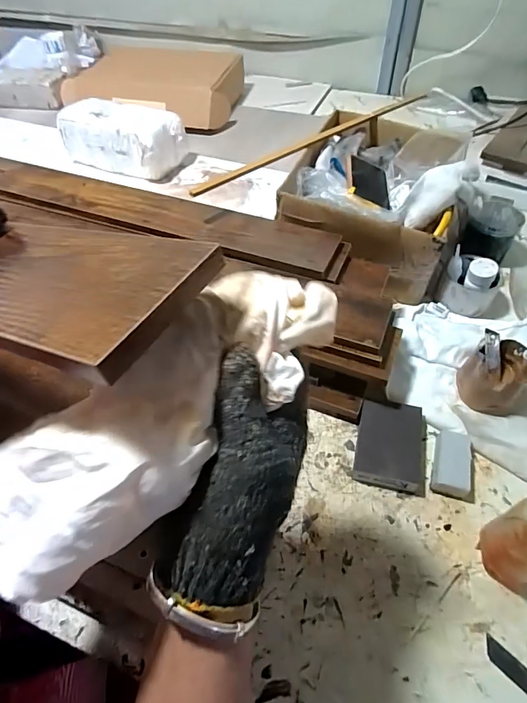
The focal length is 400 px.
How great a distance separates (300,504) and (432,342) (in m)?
0.288

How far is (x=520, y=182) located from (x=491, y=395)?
1.801ft

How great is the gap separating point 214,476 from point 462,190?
1.782 feet

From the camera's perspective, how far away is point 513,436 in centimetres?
47.0

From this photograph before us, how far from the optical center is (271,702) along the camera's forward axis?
12.54 inches

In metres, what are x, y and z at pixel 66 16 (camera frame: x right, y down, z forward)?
(-0.664, -1.124, 1.404)

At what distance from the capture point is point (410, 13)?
3.354ft

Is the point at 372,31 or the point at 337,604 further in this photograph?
the point at 372,31

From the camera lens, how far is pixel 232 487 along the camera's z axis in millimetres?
181

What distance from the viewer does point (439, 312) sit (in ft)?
1.996

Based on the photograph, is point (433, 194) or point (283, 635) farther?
point (433, 194)

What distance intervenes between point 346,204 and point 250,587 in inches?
19.40

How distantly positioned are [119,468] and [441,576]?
35.7cm

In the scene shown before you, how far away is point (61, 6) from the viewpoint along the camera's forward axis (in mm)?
1393

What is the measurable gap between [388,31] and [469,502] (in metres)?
1.187

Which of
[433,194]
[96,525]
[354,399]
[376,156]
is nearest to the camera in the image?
[96,525]

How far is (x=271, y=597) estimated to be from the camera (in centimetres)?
37.1

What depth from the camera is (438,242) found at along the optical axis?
21.03 inches

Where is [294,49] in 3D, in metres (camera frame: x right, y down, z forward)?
(0.091, -0.873, 1.193)

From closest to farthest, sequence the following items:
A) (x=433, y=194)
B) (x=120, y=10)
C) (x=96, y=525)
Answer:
(x=96, y=525), (x=433, y=194), (x=120, y=10)

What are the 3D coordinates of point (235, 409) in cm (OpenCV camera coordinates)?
(-1.3, 2.9, 19.4)

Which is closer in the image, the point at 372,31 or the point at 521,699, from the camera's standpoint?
the point at 521,699

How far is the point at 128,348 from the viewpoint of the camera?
0.514 feet
